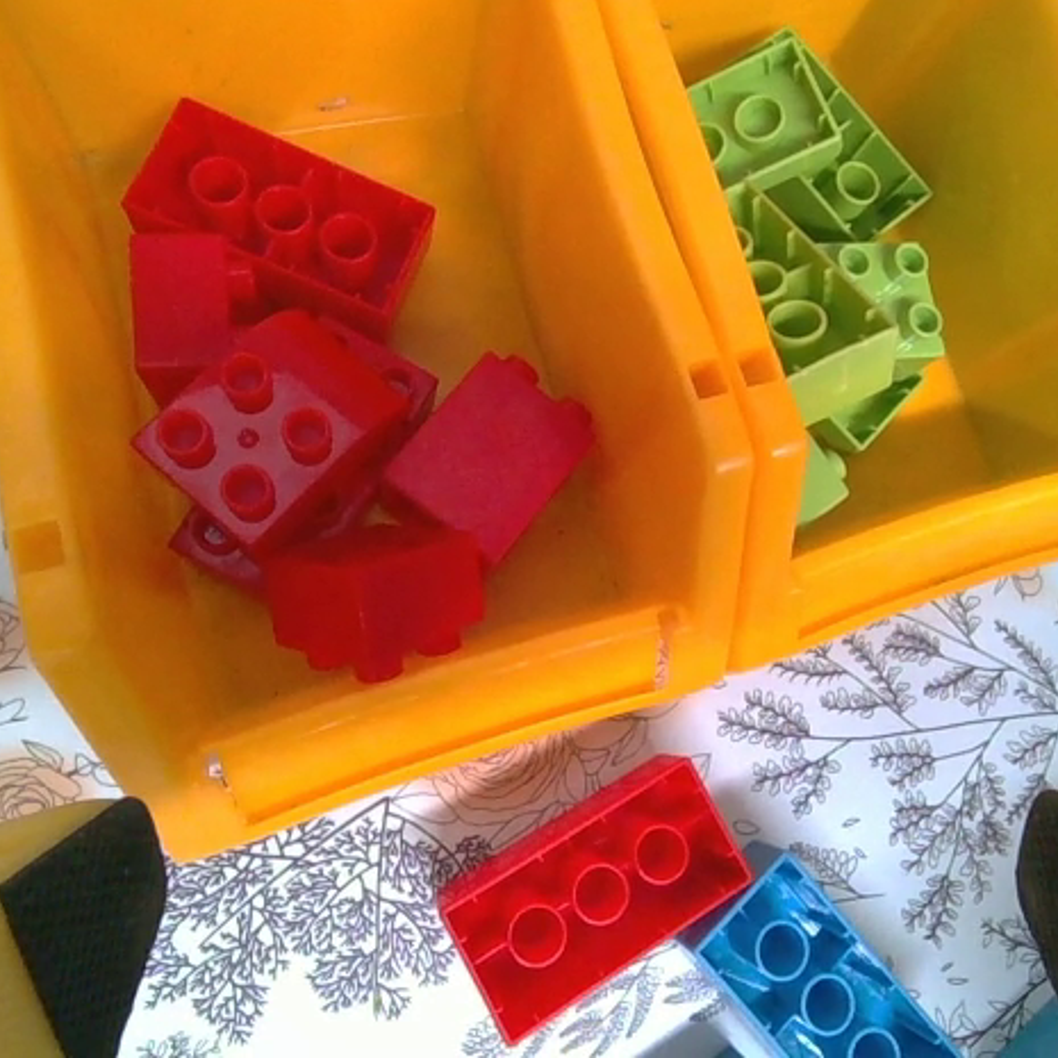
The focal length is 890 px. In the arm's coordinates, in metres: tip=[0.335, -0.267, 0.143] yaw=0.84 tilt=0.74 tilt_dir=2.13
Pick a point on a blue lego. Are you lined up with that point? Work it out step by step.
Blue lego: pixel (815, 990)
Going straight down, the gripper lands at: (462, 785)
Gap right in the image ~ 0.079 m
Gap up in the image ~ -0.048 m
Image right, in the arm's axes = (cos(yaw), sin(yaw)) = (cos(0.84), sin(0.84)) = (0.667, 0.745)
Image up, in the arm's axes = (-sin(yaw), cos(yaw)) = (-0.745, 0.667)
Move = gap right * image right + gap up * image up = 0.079 * (0.667, 0.745) + (-0.048) * (-0.745, 0.667) = (0.088, 0.027) m
Target = tip + move = (0.335, -0.267) + (0.088, 0.027) = (0.423, -0.240) m
Length of the move = sqrt(0.088**2 + 0.027**2) = 0.092 m
Lined up (within 0.02 m)? 0.092 >= 0.02, so no
